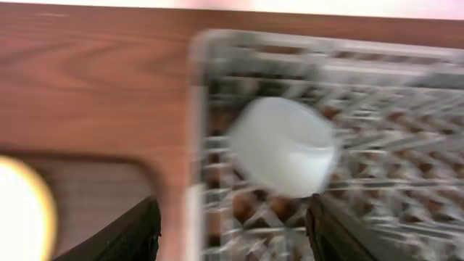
**Test item: indicate whether the dishwasher rack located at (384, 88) is located left or right of the gripper.**
right

**Project the fingertip-to-dishwasher rack vector onto the approach axis: how long is it? Roughly is fine.**
292 mm in the pointing direction.

